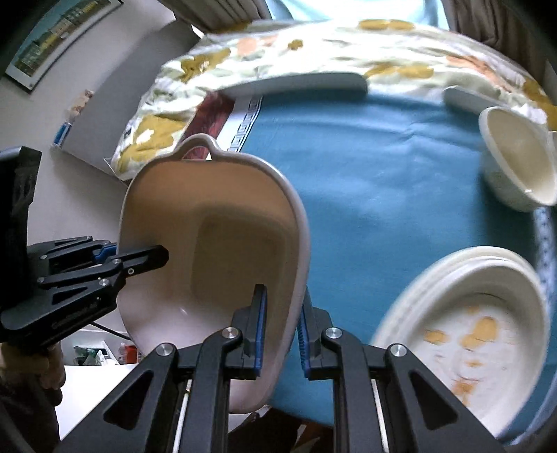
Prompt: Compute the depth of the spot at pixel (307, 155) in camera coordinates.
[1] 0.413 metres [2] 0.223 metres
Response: [2] 0.223 metres

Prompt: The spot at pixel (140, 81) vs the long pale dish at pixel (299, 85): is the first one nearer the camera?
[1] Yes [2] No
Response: [2] No

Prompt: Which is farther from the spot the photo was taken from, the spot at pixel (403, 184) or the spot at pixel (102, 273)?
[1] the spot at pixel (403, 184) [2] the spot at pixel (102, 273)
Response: [1] the spot at pixel (403, 184)

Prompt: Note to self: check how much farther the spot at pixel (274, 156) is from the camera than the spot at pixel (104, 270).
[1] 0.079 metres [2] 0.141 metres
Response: [2] 0.141 metres

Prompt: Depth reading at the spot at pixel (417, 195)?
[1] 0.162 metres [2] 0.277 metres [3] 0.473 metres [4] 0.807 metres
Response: [1] 0.162 metres

